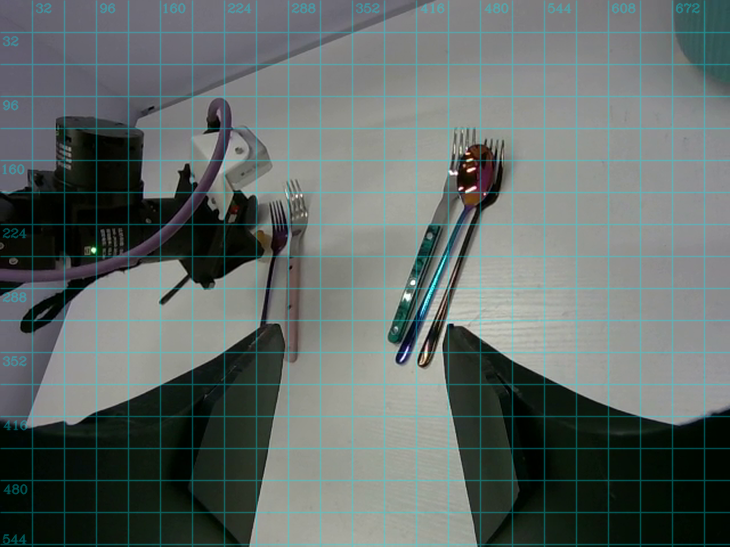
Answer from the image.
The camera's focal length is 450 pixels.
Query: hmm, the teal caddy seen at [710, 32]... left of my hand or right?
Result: right
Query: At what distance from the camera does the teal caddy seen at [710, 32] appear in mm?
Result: 294 mm
